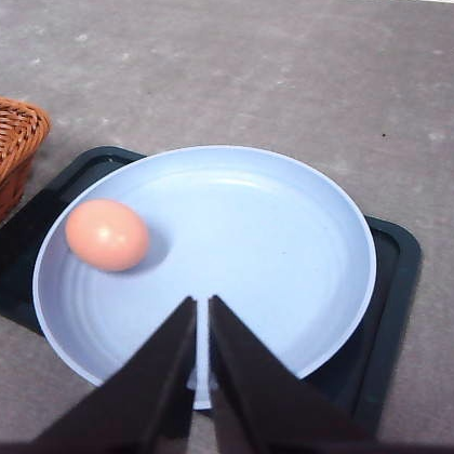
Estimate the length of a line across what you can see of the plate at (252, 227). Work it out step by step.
True size ≈ 19.4 cm
Opposite edges: (41, 327), (364, 221)
Apparent size = √((364 − 41)² + (327 − 221)²) = 340 px
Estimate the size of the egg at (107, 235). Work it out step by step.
True size ≈ 5.0 cm
Opposite edges: (66, 235), (148, 235)
Apparent size = 148 − 66 = 82 px
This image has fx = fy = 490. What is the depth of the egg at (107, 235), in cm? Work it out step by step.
Depth = focal length × true size / apparent size = 490 × 5.0 / 82 = 29.9 cm
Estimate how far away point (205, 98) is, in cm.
46.9
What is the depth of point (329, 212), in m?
0.316
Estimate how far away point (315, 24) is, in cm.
56.7
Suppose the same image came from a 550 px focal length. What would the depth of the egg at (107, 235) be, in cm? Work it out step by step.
Depth = focal length × true size / apparent size = 550 × 5.0 / 82 = 33.5 cm
